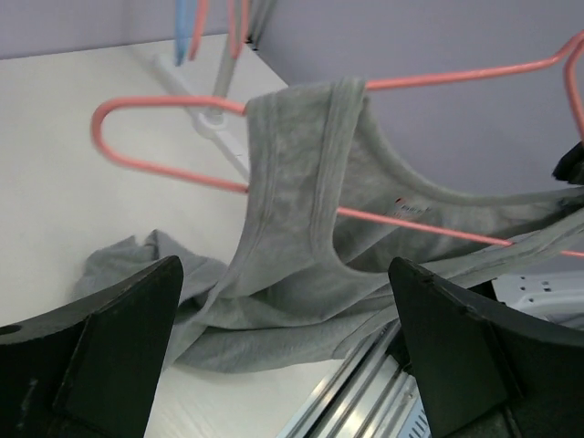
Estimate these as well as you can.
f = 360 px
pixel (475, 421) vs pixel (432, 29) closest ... Pixel (475, 421).
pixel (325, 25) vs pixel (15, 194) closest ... Pixel (15, 194).
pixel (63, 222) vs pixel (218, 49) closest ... Pixel (63, 222).
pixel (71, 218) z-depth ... 47.2 cm.
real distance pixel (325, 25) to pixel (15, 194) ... 70.8 cm.
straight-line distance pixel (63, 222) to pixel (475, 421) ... 51.8 cm.
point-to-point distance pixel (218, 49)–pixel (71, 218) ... 54.2 cm.
